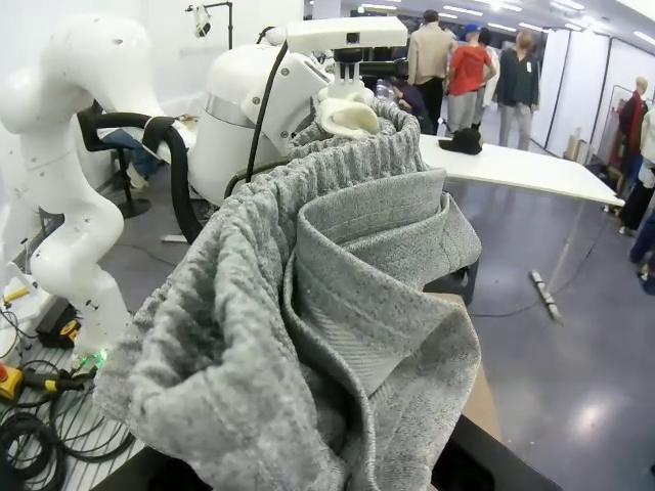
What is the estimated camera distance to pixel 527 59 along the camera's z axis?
10.740ft

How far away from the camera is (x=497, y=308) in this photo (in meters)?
2.10

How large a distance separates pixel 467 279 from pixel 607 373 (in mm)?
1051

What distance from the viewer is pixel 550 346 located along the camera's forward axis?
71.77 inches

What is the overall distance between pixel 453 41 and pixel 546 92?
2.46 meters

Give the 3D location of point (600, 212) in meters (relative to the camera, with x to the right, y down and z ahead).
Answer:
(2.983, -0.484, 3.284)

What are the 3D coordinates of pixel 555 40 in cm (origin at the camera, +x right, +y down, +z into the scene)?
(347.9, -330.8, 423.0)

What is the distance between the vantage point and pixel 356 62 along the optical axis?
0.21m

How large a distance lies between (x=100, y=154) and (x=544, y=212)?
411.7cm

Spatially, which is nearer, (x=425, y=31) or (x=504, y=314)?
(x=504, y=314)

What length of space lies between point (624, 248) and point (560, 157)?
2294 millimetres

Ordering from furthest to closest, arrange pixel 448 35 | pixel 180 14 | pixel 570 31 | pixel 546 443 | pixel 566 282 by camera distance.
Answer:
1. pixel 570 31
2. pixel 448 35
3. pixel 566 282
4. pixel 180 14
5. pixel 546 443

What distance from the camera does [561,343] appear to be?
1842 millimetres

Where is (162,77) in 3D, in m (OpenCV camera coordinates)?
(-1.170, -1.266, 2.235)

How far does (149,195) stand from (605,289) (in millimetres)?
3856

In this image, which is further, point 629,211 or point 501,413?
point 629,211

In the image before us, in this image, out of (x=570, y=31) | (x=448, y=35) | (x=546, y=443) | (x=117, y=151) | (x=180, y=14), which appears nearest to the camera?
(x=546, y=443)

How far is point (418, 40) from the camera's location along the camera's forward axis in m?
3.39

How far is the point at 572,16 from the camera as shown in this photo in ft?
12.60

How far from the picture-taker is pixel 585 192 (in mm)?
1535

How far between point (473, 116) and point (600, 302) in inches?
89.94

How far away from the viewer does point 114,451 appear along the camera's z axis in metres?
0.61

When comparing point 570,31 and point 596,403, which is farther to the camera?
point 570,31
